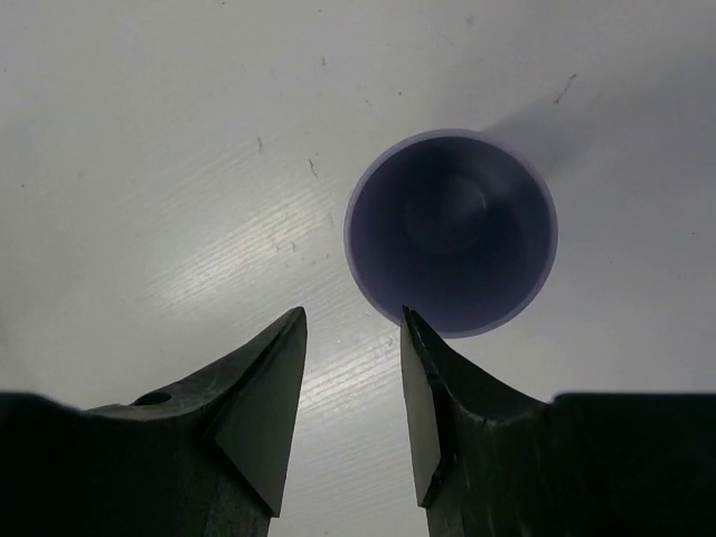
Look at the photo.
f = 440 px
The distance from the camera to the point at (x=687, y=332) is 25.3 cm.
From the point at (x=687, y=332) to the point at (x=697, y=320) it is 0.9 cm.
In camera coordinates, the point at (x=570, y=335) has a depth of 26.5 cm.
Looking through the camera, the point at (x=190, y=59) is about 27.0 cm away.
